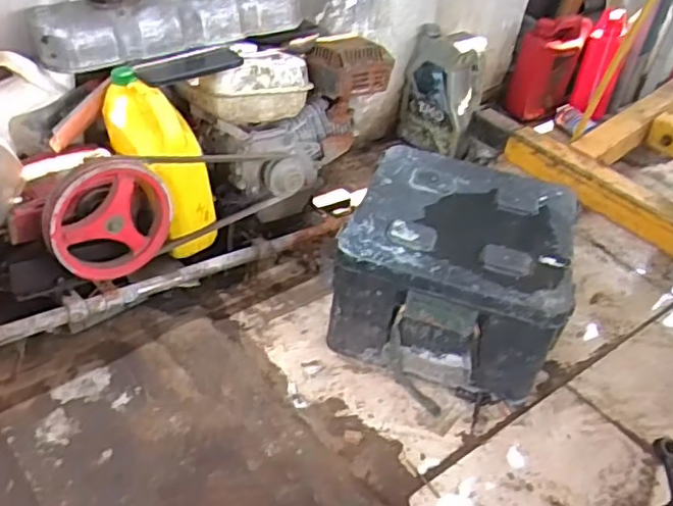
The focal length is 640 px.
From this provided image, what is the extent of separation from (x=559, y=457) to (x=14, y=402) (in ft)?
2.768

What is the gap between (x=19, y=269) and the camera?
0.956 m

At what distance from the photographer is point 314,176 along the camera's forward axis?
1226 millimetres

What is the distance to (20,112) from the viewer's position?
102.3 cm

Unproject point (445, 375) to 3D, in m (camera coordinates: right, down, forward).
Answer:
(0.185, 0.210, 1.098)

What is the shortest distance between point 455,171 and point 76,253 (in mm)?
670

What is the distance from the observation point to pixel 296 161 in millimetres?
1169

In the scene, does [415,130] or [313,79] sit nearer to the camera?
[313,79]

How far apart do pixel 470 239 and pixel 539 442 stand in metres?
0.341

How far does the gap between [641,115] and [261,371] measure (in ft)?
3.877

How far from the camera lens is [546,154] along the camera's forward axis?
4.615ft

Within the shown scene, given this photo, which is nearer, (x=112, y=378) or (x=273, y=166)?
(x=112, y=378)

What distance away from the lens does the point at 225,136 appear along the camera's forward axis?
1119mm

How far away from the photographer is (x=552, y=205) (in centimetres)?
112.1

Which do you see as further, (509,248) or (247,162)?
(247,162)

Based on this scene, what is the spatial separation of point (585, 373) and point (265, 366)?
1.944 ft

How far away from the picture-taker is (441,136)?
62.94 inches

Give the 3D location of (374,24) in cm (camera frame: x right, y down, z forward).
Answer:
(8.6, -51.1, 144.4)

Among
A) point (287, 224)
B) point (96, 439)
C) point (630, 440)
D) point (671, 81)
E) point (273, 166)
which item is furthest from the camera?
point (671, 81)

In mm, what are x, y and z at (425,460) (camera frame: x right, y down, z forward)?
(137, 319, 991)

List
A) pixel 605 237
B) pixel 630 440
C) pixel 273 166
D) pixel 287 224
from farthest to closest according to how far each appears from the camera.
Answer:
1. pixel 605 237
2. pixel 287 224
3. pixel 273 166
4. pixel 630 440

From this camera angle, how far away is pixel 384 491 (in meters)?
0.943

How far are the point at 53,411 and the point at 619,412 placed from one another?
2.976 feet
